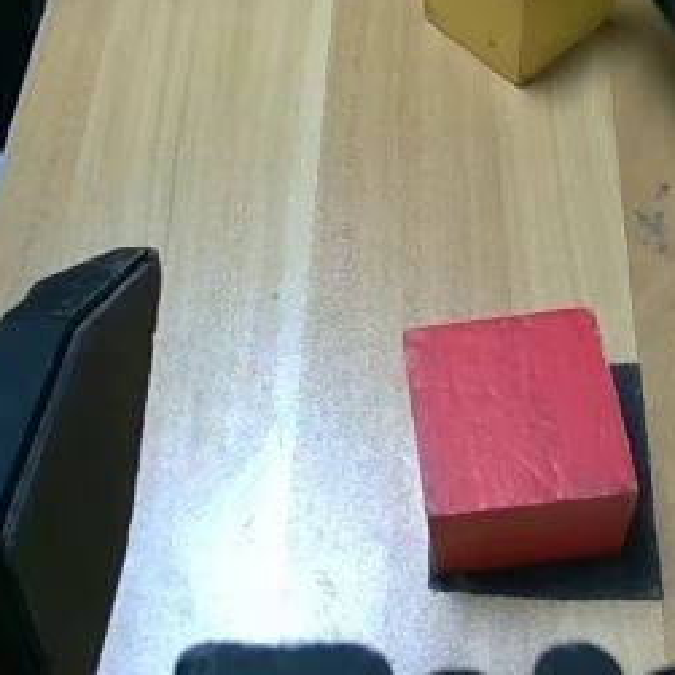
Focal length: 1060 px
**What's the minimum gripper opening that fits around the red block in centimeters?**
approximately 3.8 cm

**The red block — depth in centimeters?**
approximately 19.5 cm

